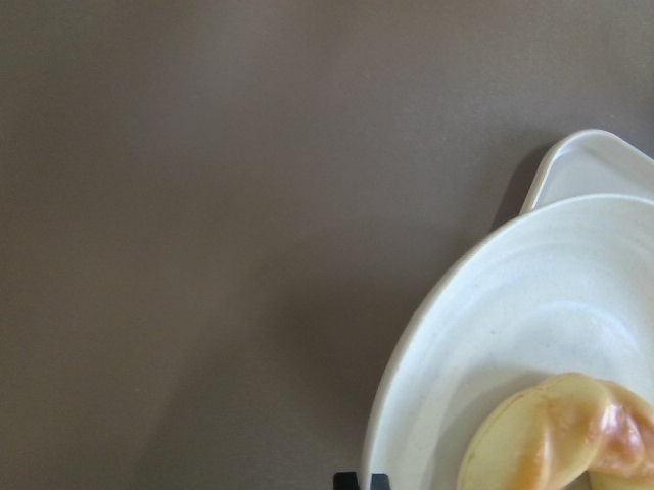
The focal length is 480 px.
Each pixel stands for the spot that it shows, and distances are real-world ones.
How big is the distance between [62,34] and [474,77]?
0.197 metres

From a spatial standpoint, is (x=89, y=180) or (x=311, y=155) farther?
(x=311, y=155)

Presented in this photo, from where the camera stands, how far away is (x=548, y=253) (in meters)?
0.182

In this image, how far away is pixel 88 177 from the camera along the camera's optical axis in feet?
0.655

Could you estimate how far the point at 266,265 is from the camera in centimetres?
22.3

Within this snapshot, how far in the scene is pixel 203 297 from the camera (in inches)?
8.46

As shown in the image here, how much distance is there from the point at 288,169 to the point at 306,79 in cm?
4.5

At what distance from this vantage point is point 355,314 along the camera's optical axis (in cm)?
23.5

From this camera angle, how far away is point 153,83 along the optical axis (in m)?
0.208

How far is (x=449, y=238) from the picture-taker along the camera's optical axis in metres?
0.251

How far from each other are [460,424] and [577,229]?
0.086 m

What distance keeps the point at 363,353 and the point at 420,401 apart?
7.3cm

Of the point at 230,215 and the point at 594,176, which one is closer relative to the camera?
the point at 230,215

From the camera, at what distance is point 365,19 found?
235 millimetres

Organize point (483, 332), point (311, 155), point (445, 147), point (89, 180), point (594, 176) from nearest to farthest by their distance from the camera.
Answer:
1. point (483, 332)
2. point (89, 180)
3. point (311, 155)
4. point (445, 147)
5. point (594, 176)

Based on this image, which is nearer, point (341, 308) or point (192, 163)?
point (192, 163)

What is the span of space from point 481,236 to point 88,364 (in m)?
0.200

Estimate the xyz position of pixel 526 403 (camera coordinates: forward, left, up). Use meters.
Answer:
(0.172, -0.072, -0.057)

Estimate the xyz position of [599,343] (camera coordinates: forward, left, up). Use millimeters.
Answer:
(199, -114, -40)

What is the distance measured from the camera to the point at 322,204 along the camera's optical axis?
0.757ft

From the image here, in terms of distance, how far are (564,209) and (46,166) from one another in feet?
0.668

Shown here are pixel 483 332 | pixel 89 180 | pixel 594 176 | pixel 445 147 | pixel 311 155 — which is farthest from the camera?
pixel 594 176

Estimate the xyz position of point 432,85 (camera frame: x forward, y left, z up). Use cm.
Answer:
(24.6, -5.5, 8.4)
